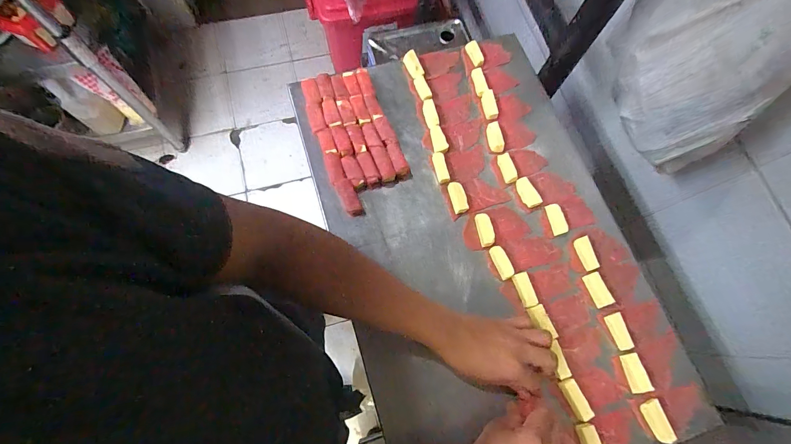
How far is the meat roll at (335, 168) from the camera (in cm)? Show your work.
Edge pixels: (329, 153), (339, 181)
Actual span ≈ 4.4 cm
Apparent span = √((339 - 329)² + (181 - 153)²) = 30 px
Focal length ≈ 360 px
Distance = focal length × actual span / apparent span = 360 × 4.4 / 30 = 52.8 cm
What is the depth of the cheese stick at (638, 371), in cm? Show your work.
Edge pixels: (627, 353), (644, 393)
Actual span ≈ 5.7 cm
Apparent span = √((644 - 627)² + (393 - 353)²) = 43 px
Distance = focal length × actual span / apparent span = 360 × 5.7 / 43 = 47.7 cm
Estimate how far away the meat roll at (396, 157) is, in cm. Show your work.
Edge pixels: (391, 140), (405, 178)
Actual span ≈ 6.3 cm
Apparent span = √((405 - 391)² + (178 - 140)²) = 40 px
Distance = focal length × actual span / apparent span = 360 × 6.3 / 40 = 56.7 cm
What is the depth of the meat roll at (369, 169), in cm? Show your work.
Edge pixels: (361, 152), (375, 185)
Actual span ≈ 5.5 cm
Apparent span = √((375 - 361)² + (185 - 152)²) = 36 px
Distance = focal length × actual span / apparent span = 360 × 5.5 / 36 = 55.0 cm
